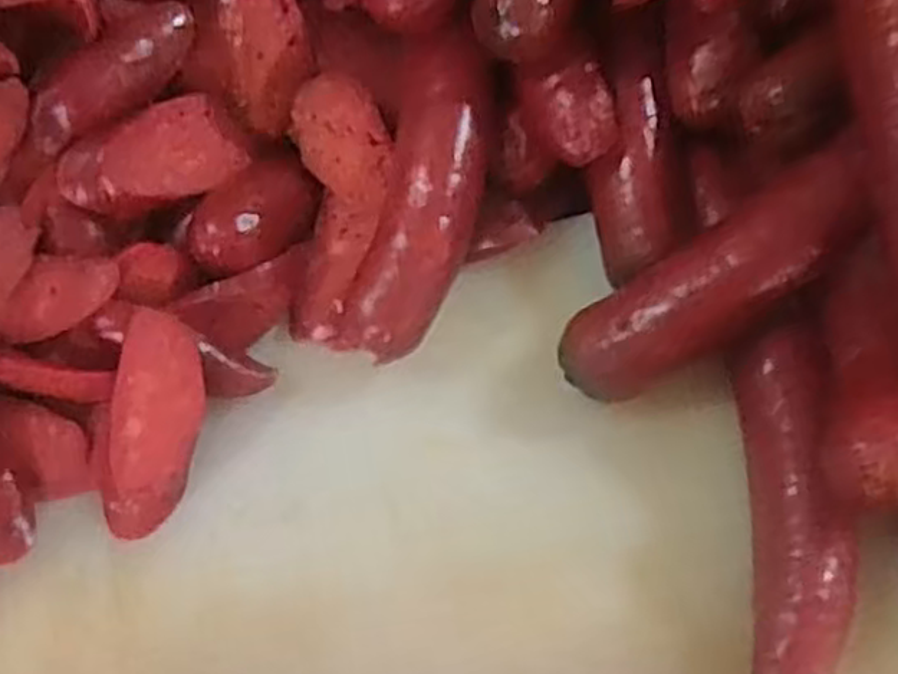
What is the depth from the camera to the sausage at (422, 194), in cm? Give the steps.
Edges: (466, 28), (385, 363)
True span parallel to the image plane ~ 14.2 cm
Apparent span = sqrt((466 - 385)**2 + (363 - 28)**2) = 345 px
Focal length ~ 1000 px
Depth = focal length * true span / apparent span = 1000 * 14.2 / 345 = 41.2 cm
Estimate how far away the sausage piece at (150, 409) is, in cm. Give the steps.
Edges: (178, 320), (119, 539)
True span parallel to the image plane ~ 9.0 cm
Apparent span = sqrt((178 - 119)**2 + (539 - 320)**2) = 227 px
Depth = focal length * true span / apparent span = 1000 * 9.0 / 227 = 39.6 cm
